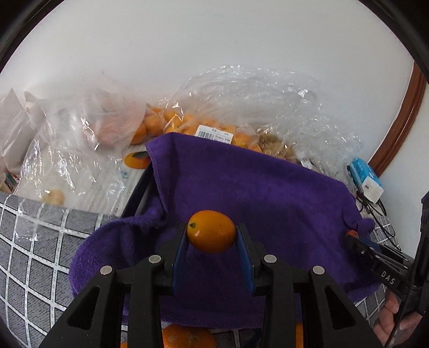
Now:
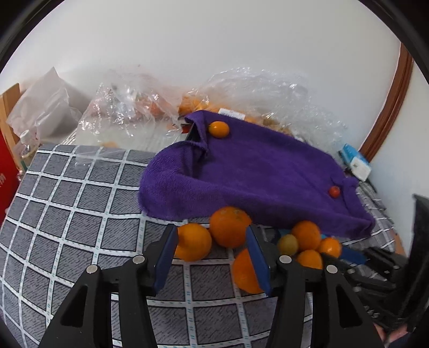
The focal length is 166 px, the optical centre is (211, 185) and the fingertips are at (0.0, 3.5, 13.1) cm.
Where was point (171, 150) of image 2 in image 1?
[97, 241]
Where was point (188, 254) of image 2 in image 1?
out of view
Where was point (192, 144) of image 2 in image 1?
[130, 224]
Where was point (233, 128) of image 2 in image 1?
[215, 158]
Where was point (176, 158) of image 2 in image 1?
[102, 255]
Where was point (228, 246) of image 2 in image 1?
out of view
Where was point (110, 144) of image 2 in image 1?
[55, 195]
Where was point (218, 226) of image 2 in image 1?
out of view
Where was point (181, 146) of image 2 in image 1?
[114, 228]
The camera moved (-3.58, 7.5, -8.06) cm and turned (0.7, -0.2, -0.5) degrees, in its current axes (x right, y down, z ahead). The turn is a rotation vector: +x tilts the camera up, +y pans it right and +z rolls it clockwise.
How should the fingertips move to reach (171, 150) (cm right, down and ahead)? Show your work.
Match in image 1: (97, 241)
Lens distortion: too large to triangulate
Depth by eye ≈ 16.9 cm
Right of the camera ≈ -4.3 cm
Down from the camera ≈ -3.7 cm
From the fingertips = (right, down, depth) - fingertips = (-4.3, -3.7, 16.9) - (0.0, 3.5, 13.1) = (-4.3, -7.2, 3.8) cm
Between the fingers? no
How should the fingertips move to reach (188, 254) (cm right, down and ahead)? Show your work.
Match in image 1: out of view, so can't triangulate
Depth by eye ≈ 12.3 cm
Right of the camera ≈ -1.9 cm
Down from the camera ≈ 5.5 cm
From the fingertips = (right, down, depth) - fingertips = (-1.9, 5.5, 12.3) - (0.0, 3.5, 13.1) = (-1.9, 2.0, -0.8) cm
Between the fingers? maybe
